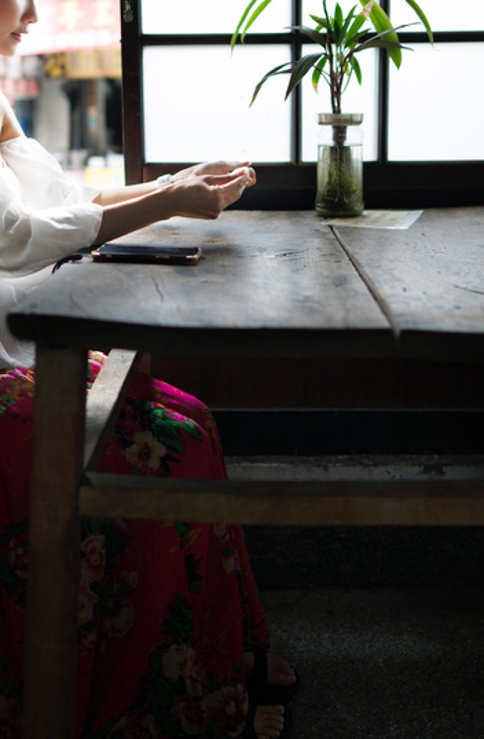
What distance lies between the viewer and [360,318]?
1.07m

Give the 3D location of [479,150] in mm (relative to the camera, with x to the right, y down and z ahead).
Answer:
(579, -536, 2231)

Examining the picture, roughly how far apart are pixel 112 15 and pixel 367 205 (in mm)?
7568

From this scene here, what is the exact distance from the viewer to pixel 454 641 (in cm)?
199

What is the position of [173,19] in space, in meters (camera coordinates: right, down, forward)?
(-0.16, -0.85, 2.13)

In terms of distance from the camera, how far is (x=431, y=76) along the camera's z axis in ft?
7.21

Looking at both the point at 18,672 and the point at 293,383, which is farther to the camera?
the point at 293,383

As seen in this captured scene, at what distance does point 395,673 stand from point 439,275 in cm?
90

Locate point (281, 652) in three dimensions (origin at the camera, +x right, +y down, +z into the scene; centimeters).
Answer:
(7, 56, 194)

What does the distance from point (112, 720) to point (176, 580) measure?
249mm

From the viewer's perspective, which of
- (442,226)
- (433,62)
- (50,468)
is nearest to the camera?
(50,468)

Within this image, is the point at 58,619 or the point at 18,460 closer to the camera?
the point at 58,619

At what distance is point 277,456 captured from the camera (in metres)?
2.28

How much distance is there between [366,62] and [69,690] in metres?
1.60

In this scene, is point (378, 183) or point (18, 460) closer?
point (18, 460)

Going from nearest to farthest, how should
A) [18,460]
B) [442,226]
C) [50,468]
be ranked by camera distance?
[50,468], [18,460], [442,226]

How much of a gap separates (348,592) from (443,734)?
50 centimetres

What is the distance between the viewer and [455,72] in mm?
2191

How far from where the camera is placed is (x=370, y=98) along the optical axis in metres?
2.21

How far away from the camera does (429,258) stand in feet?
4.88

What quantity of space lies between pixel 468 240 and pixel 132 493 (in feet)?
2.80

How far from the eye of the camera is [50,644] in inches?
45.6

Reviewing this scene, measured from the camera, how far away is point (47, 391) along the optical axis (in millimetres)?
1104
